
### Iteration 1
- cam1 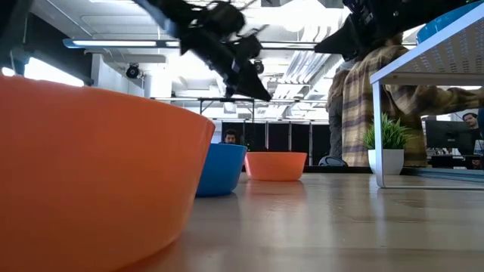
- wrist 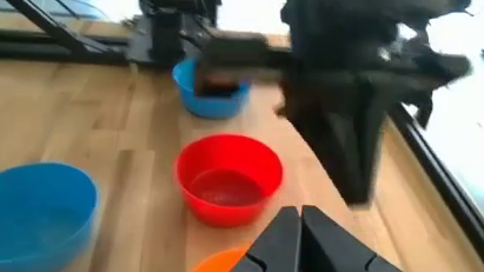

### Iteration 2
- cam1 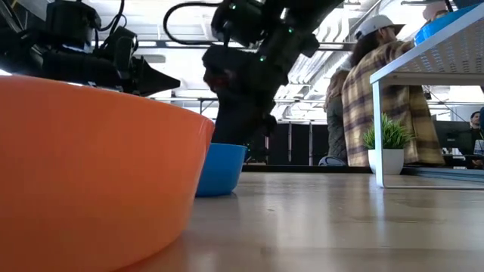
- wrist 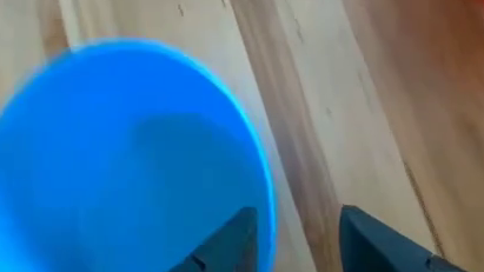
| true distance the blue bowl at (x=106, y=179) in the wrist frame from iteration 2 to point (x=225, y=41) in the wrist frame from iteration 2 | 81 millimeters. |
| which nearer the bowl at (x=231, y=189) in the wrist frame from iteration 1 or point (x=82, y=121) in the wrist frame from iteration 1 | The bowl at (x=231, y=189) in the wrist frame from iteration 1. |
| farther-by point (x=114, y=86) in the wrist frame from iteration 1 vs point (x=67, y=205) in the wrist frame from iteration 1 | 213 millimeters. |
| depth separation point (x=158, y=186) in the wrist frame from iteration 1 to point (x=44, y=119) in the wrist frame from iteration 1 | 85 millimeters. |
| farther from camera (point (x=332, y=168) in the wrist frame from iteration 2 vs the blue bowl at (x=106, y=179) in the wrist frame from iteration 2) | The blue bowl at (x=106, y=179) in the wrist frame from iteration 2. |
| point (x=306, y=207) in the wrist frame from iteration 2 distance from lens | 146 millimeters. |
